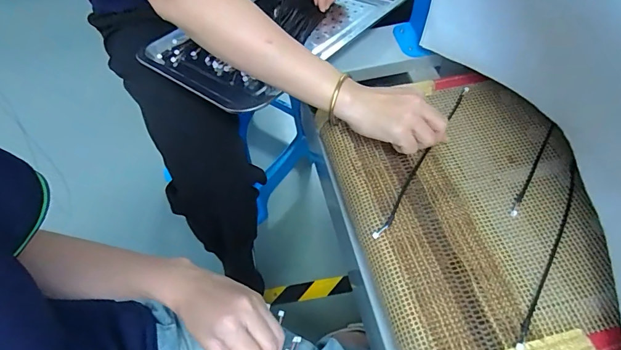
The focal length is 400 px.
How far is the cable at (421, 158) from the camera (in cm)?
52.1
